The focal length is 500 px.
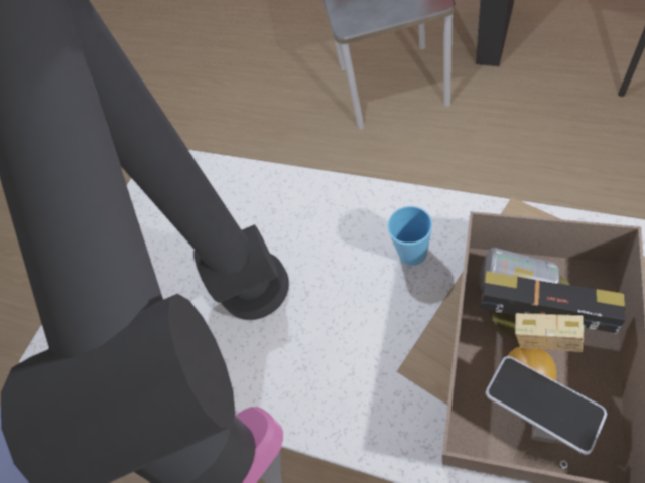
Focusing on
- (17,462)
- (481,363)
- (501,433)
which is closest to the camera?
(17,462)

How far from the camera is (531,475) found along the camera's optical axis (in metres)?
0.641

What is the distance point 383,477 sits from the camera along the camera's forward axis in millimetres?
755

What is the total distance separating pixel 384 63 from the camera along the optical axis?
7.512 ft

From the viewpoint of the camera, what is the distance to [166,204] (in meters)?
0.660

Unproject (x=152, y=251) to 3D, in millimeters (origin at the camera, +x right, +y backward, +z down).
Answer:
(-348, -1060, 20)

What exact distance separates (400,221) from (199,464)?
0.604 meters

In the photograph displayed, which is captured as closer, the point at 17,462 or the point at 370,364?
the point at 17,462

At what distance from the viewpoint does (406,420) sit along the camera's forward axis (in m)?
0.787

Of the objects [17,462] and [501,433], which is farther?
[501,433]

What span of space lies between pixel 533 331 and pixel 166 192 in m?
0.515

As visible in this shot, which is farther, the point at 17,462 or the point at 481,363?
the point at 481,363

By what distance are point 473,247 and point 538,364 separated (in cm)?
26.2

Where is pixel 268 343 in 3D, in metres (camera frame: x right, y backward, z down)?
(-0.095, -0.903, 0.182)

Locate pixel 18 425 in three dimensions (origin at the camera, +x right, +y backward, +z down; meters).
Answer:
(-0.180, -0.312, 0.109)

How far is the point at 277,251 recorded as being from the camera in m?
0.997

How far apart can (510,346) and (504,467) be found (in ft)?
0.739

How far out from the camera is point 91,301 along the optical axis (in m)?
0.333

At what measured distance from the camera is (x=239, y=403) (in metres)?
0.860

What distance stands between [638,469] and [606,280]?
310 millimetres

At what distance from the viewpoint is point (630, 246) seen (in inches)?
30.21

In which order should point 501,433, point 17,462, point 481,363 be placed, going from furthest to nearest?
point 481,363 > point 501,433 > point 17,462
